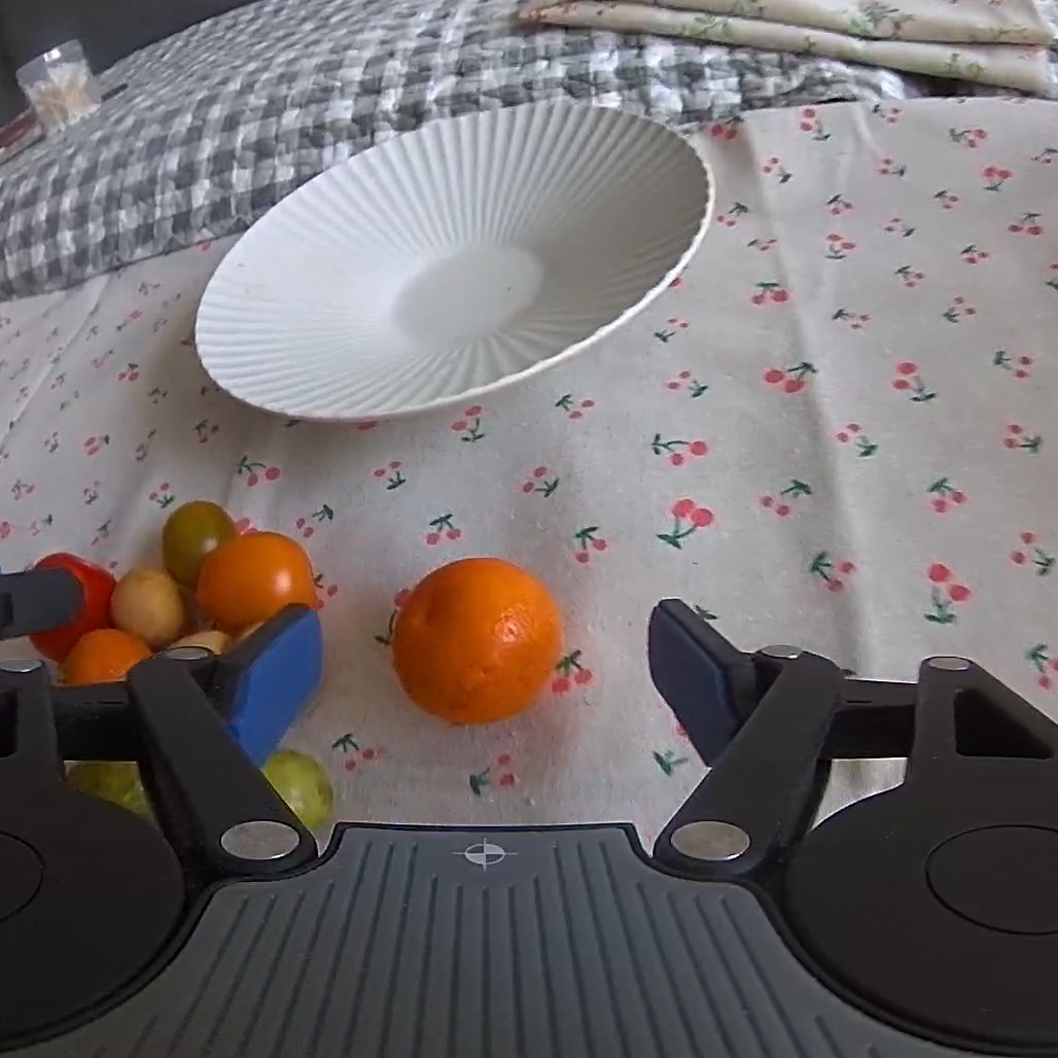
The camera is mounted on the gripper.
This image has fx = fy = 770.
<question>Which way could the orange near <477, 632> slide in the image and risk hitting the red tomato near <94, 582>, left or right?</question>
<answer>left</answer>
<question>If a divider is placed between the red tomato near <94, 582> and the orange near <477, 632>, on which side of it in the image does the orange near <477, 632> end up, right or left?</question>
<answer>right</answer>
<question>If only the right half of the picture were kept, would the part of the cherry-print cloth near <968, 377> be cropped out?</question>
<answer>no</answer>
